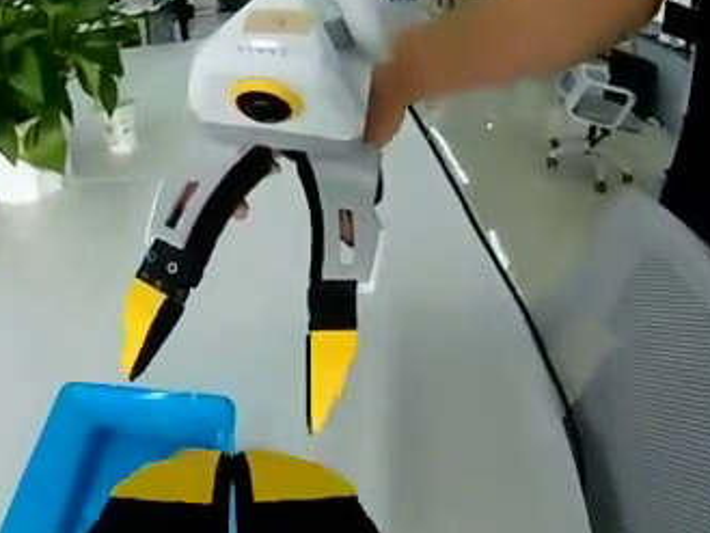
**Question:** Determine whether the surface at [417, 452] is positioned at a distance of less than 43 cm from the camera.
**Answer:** yes

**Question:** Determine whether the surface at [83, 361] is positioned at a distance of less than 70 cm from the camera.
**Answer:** yes

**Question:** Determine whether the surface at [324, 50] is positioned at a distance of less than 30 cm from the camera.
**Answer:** yes

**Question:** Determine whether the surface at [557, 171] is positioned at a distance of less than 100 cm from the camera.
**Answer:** no

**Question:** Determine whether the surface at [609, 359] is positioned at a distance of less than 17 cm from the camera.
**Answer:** no

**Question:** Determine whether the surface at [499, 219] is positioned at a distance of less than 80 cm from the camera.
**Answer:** no

